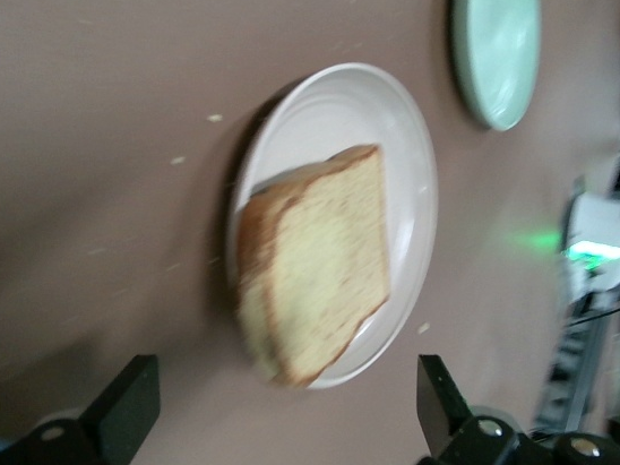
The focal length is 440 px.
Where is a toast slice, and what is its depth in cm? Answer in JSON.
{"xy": [311, 232], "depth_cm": 22.8}
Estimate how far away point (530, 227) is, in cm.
65.9
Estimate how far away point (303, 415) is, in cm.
29.4
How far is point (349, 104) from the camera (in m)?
0.288
